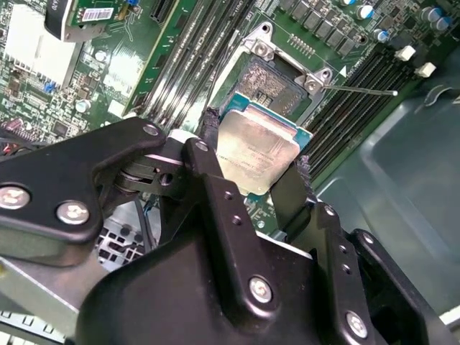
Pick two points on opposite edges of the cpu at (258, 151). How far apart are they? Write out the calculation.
Physical span ≈ 4.2 cm
Edges: (218, 127), (287, 169)
Span in the image = sqrt((287 - 218)^2 + (169 - 127)^2) = 81 px
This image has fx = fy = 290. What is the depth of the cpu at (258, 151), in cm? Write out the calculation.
Depth = focal length * physical span / span in the image = 290 * 4.2 / 81 = 15.0 cm
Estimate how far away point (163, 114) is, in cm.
23.1
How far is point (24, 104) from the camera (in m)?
0.237
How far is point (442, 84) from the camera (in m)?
0.195
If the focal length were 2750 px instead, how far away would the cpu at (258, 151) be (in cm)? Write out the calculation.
Depth = focal length * physical span / span in the image = 2750 * 4.2 / 81 = 142.6 cm
